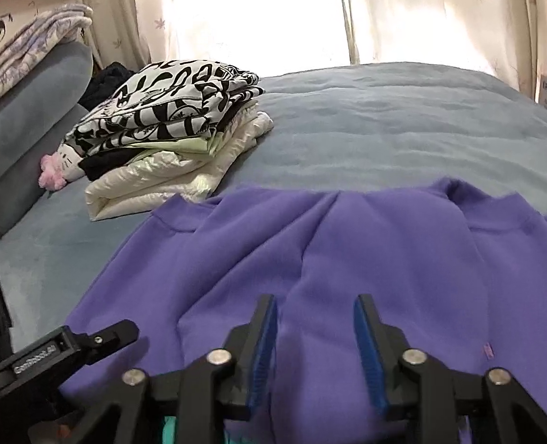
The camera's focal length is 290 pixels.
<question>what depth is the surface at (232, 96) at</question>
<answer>Roughly 444 millimetres from the viewpoint.</answer>
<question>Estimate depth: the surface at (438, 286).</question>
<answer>The depth is 173 millimetres.</answer>
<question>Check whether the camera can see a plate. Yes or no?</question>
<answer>no</answer>
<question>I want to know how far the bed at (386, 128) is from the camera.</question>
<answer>Maybe 495 millimetres.</answer>
